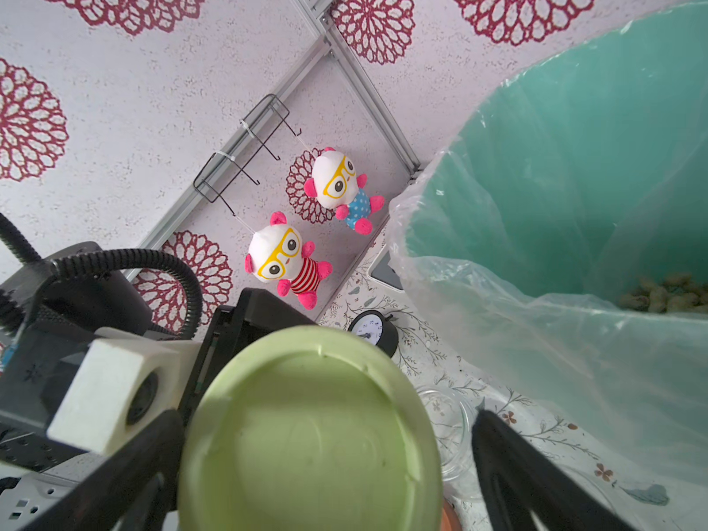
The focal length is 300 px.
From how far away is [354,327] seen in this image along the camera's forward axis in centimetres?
55.5

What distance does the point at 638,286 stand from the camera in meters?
0.312

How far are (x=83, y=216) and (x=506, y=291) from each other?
2.163 feet

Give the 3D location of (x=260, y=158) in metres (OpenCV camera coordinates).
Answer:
(-0.208, -0.220, 0.632)

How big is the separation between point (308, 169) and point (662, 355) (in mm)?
668

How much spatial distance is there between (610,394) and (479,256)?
0.144 meters

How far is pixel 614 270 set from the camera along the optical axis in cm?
31.3

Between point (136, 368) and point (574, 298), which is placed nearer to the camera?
point (136, 368)

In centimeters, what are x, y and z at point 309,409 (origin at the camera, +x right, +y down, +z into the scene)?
(-1.4, 4.1, 9.0)

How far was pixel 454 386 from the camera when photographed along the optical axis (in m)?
0.421

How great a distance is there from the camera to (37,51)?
1.368 ft

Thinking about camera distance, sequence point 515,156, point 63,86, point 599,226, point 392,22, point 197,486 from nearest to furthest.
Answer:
point 197,486
point 515,156
point 599,226
point 63,86
point 392,22

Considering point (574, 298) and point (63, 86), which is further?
point (63, 86)

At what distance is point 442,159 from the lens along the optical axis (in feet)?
0.859

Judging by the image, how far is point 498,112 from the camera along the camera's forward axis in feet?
0.903

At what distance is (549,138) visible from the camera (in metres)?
0.285

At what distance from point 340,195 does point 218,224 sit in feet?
0.899

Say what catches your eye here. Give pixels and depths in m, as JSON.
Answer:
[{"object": "green lid", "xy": [310, 436], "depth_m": 0.089}, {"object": "dial", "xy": [370, 321], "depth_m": 0.541}]
